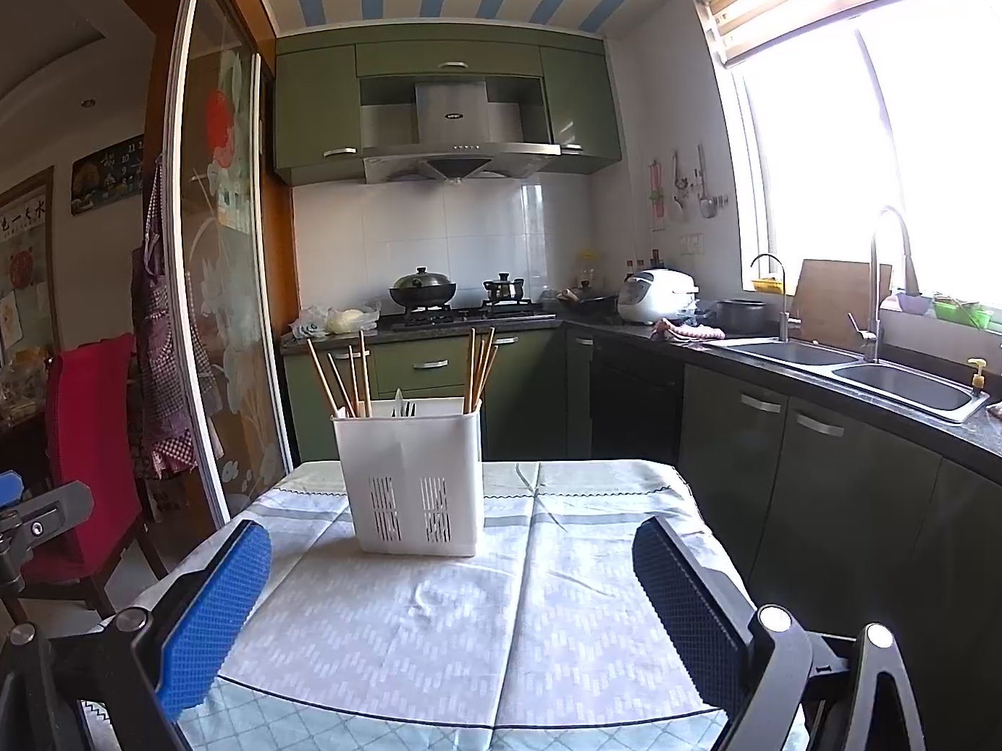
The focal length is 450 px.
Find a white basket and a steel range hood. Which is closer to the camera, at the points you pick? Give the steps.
White basket: pixel (412, 472), depth: about 43.2 cm
Steel range hood: pixel (456, 149), depth: about 183.3 cm
Compare the depths: 43.2 < 183.3
Closer: white basket
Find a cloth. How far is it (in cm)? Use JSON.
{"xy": [496, 704], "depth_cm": 26.5}
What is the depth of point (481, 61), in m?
1.77
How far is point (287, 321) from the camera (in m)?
2.12
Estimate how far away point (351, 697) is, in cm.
27.7
